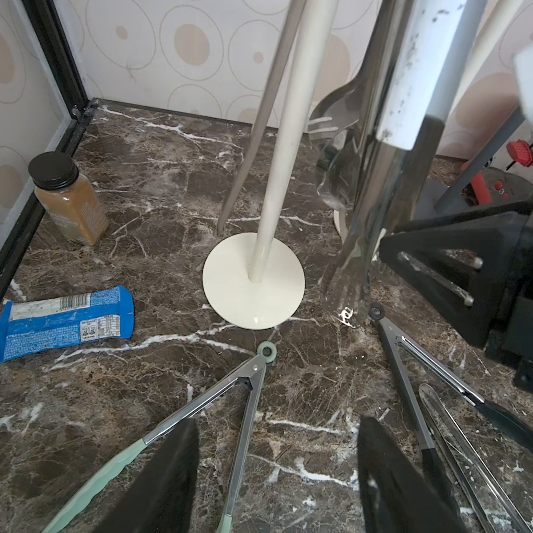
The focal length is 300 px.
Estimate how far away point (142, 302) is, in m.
0.367
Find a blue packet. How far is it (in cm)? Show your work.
Position in the image: (68, 320)
Endpoints: (57, 298), (66, 346)
Span in the image = √((66 − 57)² + (346 − 298)²) = 49 px
Real span ≈ 5.4 cm
Distance = focal length × real span / span in the image = 300 × 5.4 / 49 = 33.1 cm
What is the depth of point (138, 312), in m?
0.360
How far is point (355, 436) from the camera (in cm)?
33.3
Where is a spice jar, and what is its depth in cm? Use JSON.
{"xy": [65, 193], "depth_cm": 32.1}
